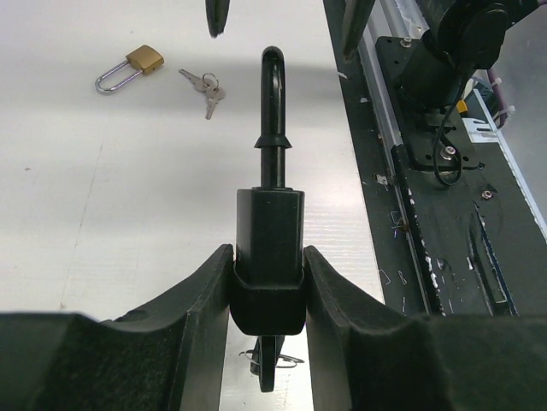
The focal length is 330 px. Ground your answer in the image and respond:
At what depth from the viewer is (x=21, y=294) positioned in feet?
0.760

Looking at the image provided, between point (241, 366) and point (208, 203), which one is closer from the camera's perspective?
point (241, 366)

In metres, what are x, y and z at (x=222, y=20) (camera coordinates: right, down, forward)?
(-0.021, -0.075, 0.131)

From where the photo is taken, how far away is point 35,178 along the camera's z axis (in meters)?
0.276

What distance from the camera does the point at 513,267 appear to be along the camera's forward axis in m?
0.283

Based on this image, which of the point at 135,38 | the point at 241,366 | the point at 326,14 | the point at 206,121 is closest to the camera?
the point at 241,366

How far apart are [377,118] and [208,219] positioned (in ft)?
0.752

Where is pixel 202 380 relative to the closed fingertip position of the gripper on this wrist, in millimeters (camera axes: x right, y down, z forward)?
(-14, 24, -66)

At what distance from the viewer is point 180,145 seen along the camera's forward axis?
310 millimetres

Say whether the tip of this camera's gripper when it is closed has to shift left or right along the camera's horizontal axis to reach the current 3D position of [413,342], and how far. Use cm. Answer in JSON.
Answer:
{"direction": "right", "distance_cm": 2.0}

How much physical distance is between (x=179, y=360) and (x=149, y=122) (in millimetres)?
299

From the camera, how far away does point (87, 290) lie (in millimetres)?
238

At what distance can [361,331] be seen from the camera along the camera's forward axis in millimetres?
53

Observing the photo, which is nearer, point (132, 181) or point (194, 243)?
point (194, 243)

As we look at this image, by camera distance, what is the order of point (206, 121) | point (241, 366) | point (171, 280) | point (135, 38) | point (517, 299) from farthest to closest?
point (135, 38) > point (206, 121) > point (517, 299) > point (171, 280) > point (241, 366)

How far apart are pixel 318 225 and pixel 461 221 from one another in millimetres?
134

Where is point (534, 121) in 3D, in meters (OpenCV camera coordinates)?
(0.302, -0.103, 0.382)

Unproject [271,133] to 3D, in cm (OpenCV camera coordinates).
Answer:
(-0.1, -2.7, 11.6)

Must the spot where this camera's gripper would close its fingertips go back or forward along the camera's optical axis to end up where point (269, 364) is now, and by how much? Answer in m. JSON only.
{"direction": "back", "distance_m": 0.032}

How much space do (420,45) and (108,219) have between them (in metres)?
0.331

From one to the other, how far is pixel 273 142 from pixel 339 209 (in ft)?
0.634

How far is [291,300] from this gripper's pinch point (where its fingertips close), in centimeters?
4.6

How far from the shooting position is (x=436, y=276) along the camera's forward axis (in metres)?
0.274

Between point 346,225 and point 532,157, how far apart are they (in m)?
0.234

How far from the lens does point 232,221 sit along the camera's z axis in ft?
0.913

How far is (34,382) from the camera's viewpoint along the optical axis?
0.100 feet

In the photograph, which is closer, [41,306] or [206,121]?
[41,306]
